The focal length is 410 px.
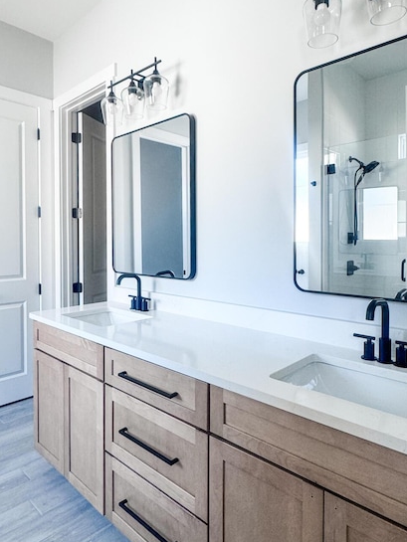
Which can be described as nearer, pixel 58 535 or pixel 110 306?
pixel 58 535

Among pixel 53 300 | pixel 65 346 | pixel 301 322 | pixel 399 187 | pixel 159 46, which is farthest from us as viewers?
pixel 53 300

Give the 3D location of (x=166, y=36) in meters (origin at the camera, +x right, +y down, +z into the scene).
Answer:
(-0.19, -1.24, 2.29)

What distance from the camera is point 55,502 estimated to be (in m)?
1.96

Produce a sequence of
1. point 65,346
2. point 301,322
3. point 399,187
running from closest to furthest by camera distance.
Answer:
point 399,187
point 301,322
point 65,346

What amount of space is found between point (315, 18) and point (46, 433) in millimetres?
2197

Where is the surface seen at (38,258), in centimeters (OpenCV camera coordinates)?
(-132, -9, 334)

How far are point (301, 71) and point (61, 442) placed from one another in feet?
6.46

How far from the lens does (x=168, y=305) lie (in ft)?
7.28

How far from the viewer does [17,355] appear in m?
3.21

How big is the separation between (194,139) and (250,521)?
67.2 inches

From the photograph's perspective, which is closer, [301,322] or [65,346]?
[301,322]

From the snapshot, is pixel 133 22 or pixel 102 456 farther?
pixel 133 22

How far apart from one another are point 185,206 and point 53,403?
1202 mm

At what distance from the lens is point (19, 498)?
78.5 inches

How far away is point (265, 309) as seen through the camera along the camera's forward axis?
5.69 feet

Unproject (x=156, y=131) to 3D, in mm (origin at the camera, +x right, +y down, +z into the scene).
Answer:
(-252, -755, 2326)

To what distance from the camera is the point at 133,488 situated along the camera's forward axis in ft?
4.91

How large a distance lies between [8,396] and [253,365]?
104 inches

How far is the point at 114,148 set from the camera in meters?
2.66

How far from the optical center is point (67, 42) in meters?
3.23

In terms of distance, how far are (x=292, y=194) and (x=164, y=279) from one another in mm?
924

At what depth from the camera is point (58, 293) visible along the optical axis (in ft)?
10.9
